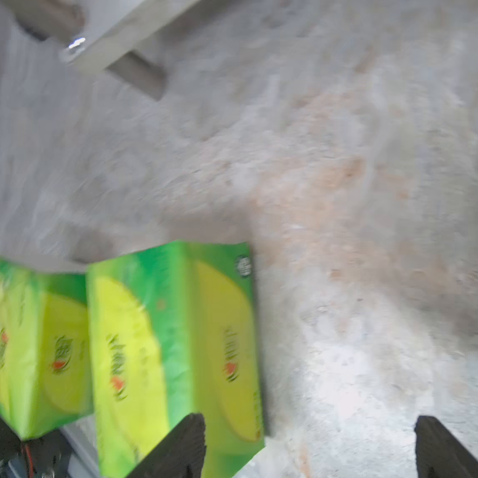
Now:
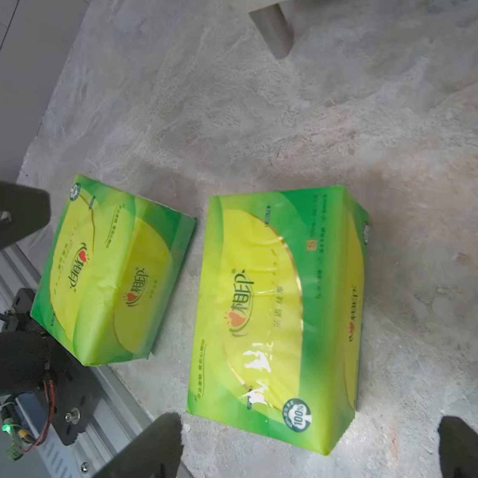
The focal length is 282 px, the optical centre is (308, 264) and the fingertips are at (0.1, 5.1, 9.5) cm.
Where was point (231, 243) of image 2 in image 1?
[104, 310]
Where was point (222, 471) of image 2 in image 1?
out of view
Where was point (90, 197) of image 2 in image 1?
[3, 279]
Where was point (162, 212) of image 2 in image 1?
[69, 278]
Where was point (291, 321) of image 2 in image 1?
[156, 380]
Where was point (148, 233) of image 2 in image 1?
[58, 303]
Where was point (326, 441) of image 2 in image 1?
out of view
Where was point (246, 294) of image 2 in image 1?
[120, 358]
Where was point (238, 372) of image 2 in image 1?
[125, 434]
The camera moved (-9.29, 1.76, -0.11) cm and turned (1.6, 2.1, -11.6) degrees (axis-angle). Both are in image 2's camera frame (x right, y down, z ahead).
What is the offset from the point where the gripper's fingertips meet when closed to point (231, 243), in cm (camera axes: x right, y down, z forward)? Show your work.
In image 1: (104, 310)
Lens distortion: small
Without the rotation = (104, 310) rotated by (-1.6, -2.1, 11.6) degrees = (81, 275)
Parallax in x = 81 - 231 = -150 px
Pixels from centre = 81 - 308 = -227 px
Depth = (focal length * move right - pixels from centre * move ahead) / parallax = (282 * (-9.29) - (-227) * (-0.11)) / (-150) = (-2619.78 - 24.97) / (-150) = -2644.75 / (-150) = 17.6 cm
Right of the camera = (x - centre x) * depth / focal length = (231 - 308) * 17.6 / 282 = -4.8 cm
Down from the camera = (y - centre y) * depth / focal length = (243 - 264) * 17.6 / 282 = -1.3 cm
From the fingertips = (right, down, depth) - fingertips = (-4.8, -1.3, 17.6) - (0.1, 5.1, 9.5) = (-4.9, -6.4, 8.1) cm
Between the fingers? no
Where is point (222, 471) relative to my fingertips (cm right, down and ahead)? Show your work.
In image 1: out of view, so can't triangulate
Depth: about 23.9 cm
Right of the camera: about -7.3 cm
Down from the camera: about 16.3 cm
From the fingertips = (right, down, depth) - fingertips = (-7.3, 16.3, 23.9) - (0.1, 5.1, 9.5) = (-7.4, 11.2, 14.4) cm
Between the fingers? no
